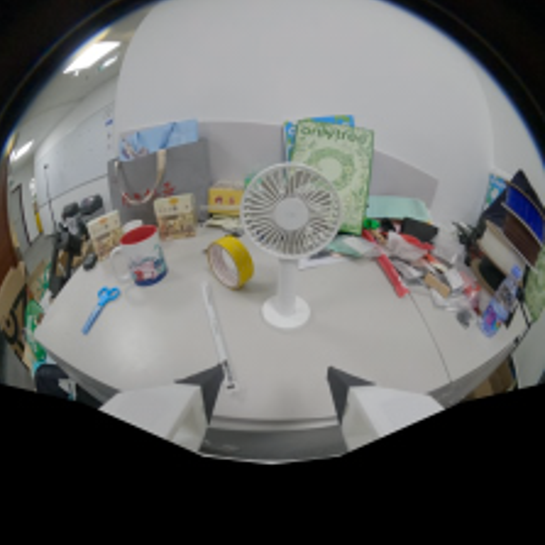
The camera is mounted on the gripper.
- How far off is the fan seen at [289, 233] from whoever took this picture?
- About 230mm
- What is the Euclidean distance between the spot at pixel [340, 147] and the white table seen at [365, 333]?
- About 436mm
- What's the straight distance from the spot at pixel [365, 167] over to the fan seen at [289, 233]?
- About 366mm
